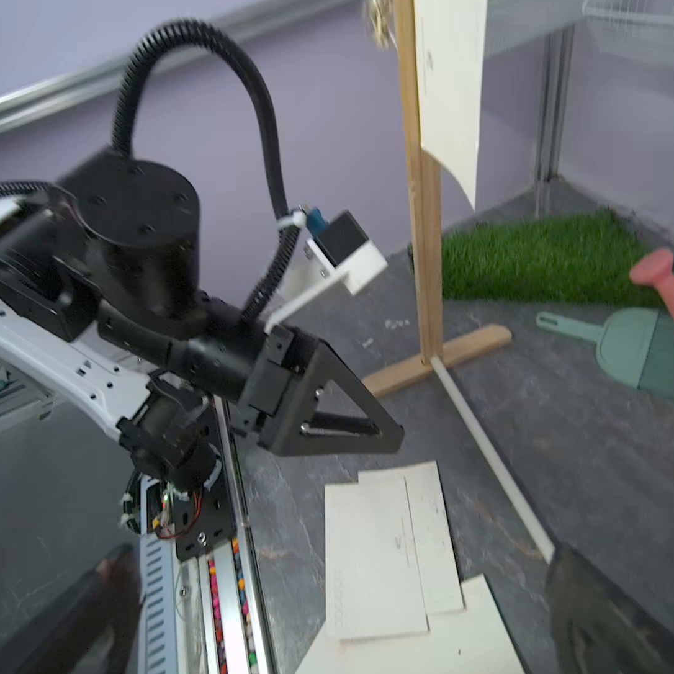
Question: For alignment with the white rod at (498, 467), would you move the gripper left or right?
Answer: Right.

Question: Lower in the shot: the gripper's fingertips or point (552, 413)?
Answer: The gripper's fingertips.

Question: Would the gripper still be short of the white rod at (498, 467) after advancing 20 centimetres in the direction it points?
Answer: Yes.

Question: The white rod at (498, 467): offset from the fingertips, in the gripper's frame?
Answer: Right 16.9 centimetres, down 23.1 centimetres and forward 28.1 centimetres.

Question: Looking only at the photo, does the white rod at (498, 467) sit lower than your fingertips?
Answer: No.

